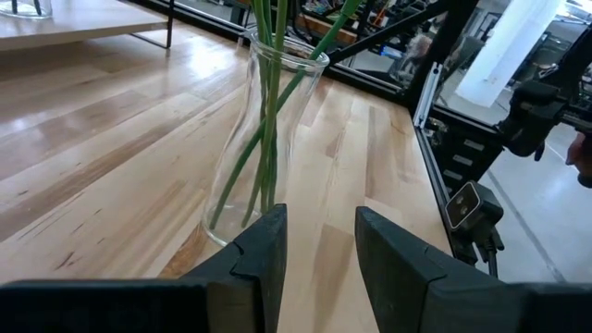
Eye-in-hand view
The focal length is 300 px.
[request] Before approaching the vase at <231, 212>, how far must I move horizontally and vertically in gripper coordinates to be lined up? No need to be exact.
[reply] 2 inches to the left / 2 inches down.
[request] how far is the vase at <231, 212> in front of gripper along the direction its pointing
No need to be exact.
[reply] 4 inches.
